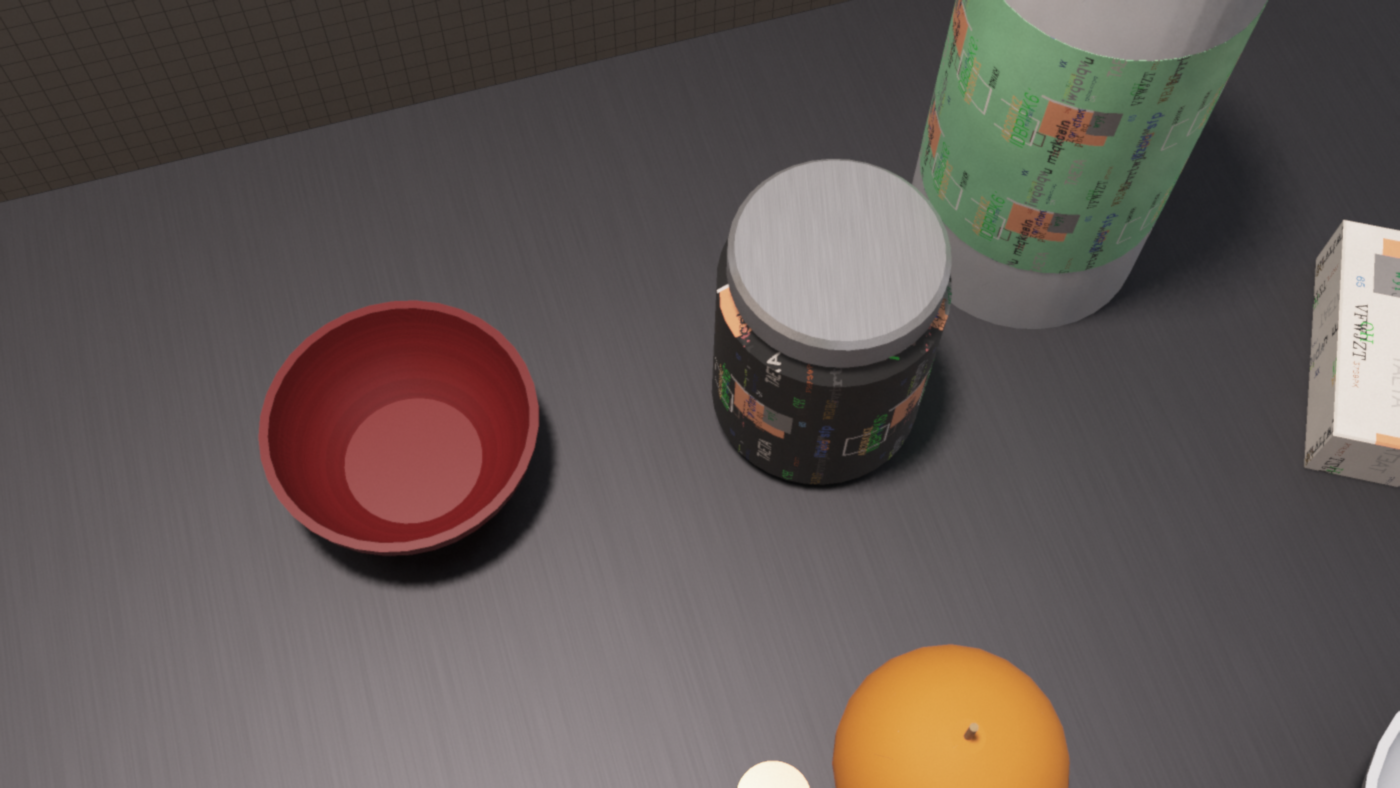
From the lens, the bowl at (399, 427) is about 546 millimetres away.
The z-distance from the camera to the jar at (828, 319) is 456 millimetres.
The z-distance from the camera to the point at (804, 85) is 620 millimetres.
